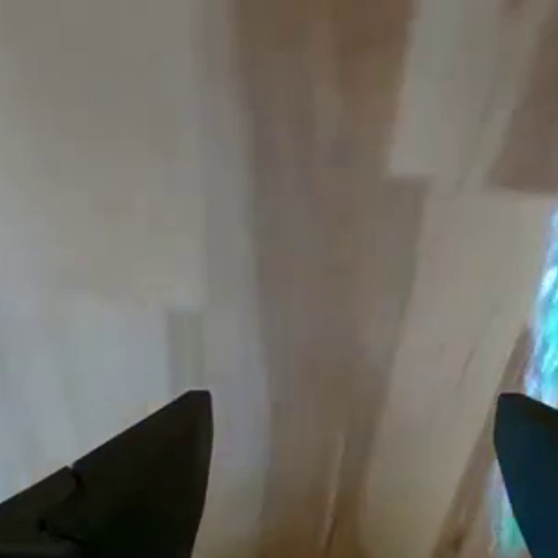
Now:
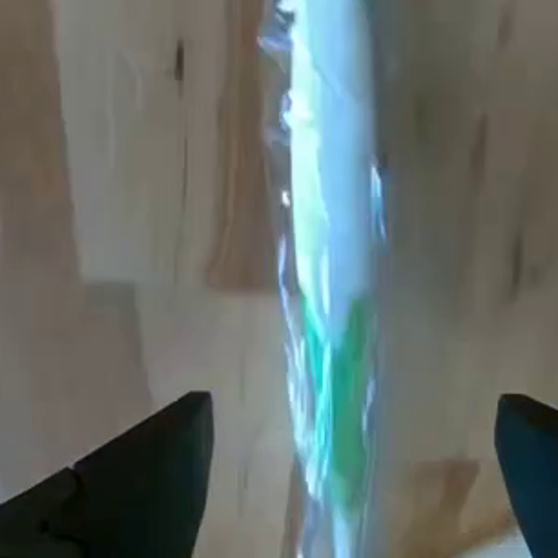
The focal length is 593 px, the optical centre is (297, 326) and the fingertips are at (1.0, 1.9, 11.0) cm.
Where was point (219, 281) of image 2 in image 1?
[501, 178]
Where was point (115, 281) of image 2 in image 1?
[416, 175]
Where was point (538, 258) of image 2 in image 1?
out of view
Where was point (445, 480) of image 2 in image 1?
out of view
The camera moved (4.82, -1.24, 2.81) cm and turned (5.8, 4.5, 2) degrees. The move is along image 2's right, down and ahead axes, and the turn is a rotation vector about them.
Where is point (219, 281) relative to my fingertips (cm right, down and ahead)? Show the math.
Match in image 1: (501, 178)
Lens distortion: small
Without the rotation = (501, 178) rotated by (-5.8, -4.5, -2) degrees = (443, 237)
Parallax in x = 443 - 219 = 224 px
Pixels from centre = 443 - 297 = 146 px
Depth = (focal length * move right - pixels from centre * move ahead) / parallax = (593 * 4.82 - 146 * 2.81) / 224 = (2858.26 - 410.26) / 224 = 2448 / 224 = 10.9 cm
Right of the camera = (x - centre x) * depth / focal length = (219 - 297) * 10.9 / 593 = -1.4 cm
Down from the camera = (y - centre y) * depth / focal length = (281 - 326) * 10.9 / 593 = -0.8 cm
From the fingertips = (right, down, depth) - fingertips = (-1.4, -0.8, 10.9) - (1.0, 1.9, 11.0) = (-2.4, -2.7, -0.1) cm
Would closing now pinch that exact spot? no
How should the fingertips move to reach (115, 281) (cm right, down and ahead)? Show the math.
Match in image 1: (416, 175)
Lens distortion: small
Without the rotation = (416, 175) rotated by (-5.8, -4.5, -2) degrees = (362, 236)
Parallax in x = 362 - 115 = 247 px
Pixels from centre = 362 - 297 = 65 px
Depth = (focal length * move right - pixels from centre * move ahead) / parallax = (593 * 4.82 - 65 * 2.81) / 247 = (2858.26 - 182.65) / 247 = 2675.61 / 247 = 10.8 cm
Right of the camera = (x - centre x) * depth / focal length = (115 - 297) * 10.8 / 593 = -3.3 cm
Down from the camera = (y - centre y) * depth / focal length = (281 - 326) * 10.8 / 593 = -0.8 cm
From the fingertips = (right, down, depth) - fingertips = (-3.3, -0.8, 10.8) - (1.0, 1.9, 11.0) = (-4.3, -2.7, -0.2) cm
Would closing now pinch that exact spot? no
